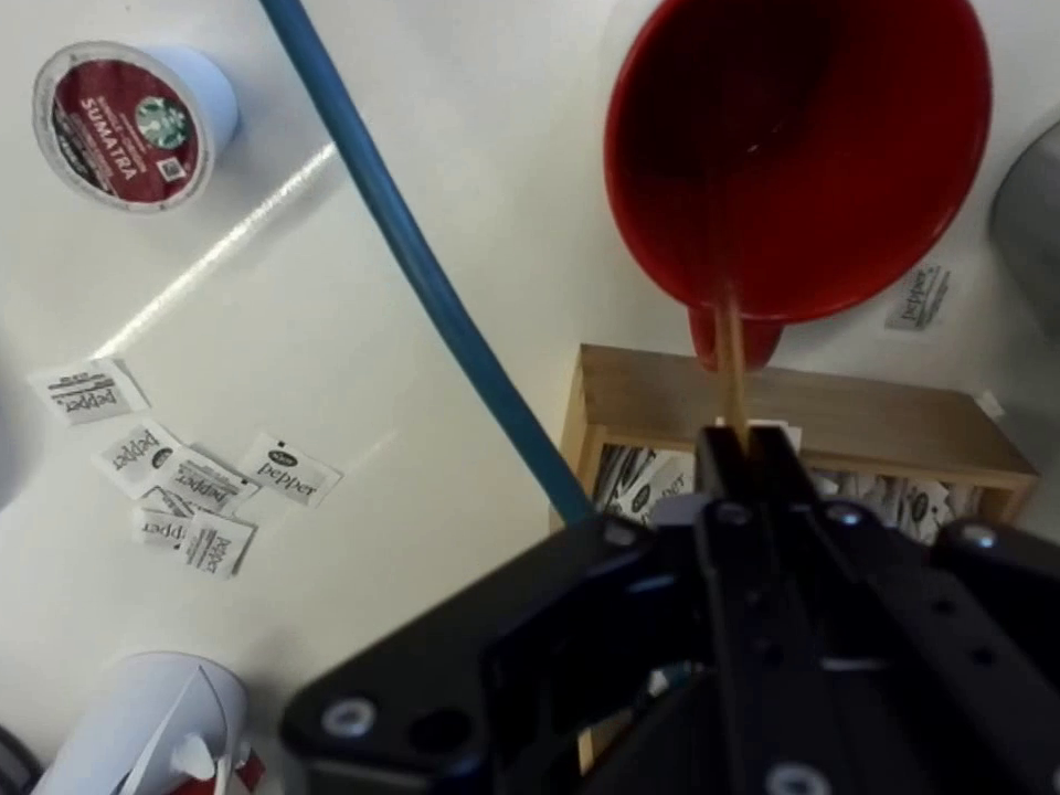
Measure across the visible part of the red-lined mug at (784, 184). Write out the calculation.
Real size ≈ 8.9 cm
Edges: (605, 184), (972, 184)
Size in the image = 972 − 605 = 367 px
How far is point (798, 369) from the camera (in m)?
0.35
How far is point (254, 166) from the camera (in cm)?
28.8
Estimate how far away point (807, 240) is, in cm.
23.7
